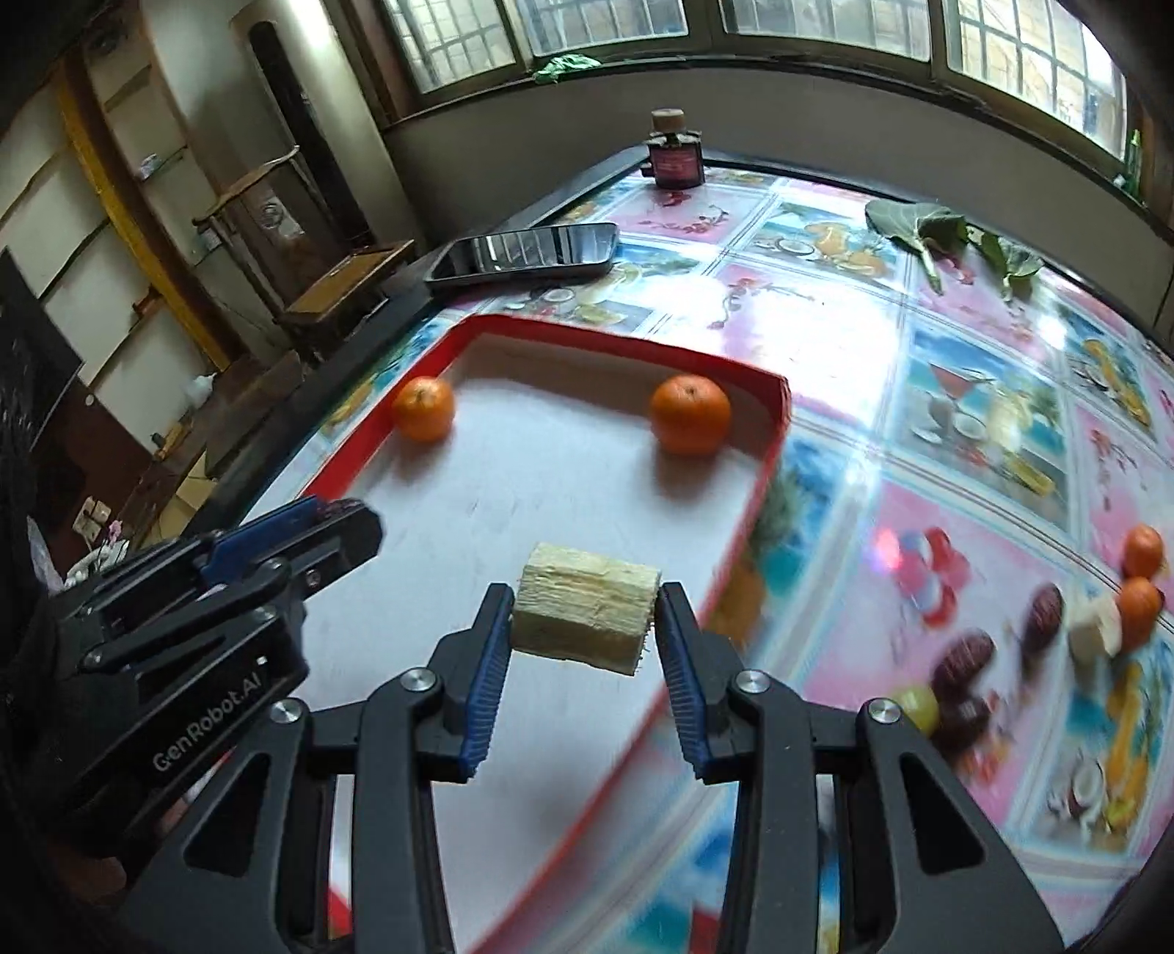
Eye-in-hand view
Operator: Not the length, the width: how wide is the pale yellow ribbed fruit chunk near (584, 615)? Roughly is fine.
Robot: 33 mm
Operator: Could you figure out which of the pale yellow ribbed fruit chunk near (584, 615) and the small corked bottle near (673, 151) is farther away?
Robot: the small corked bottle
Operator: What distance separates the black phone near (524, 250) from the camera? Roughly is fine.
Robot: 348 mm
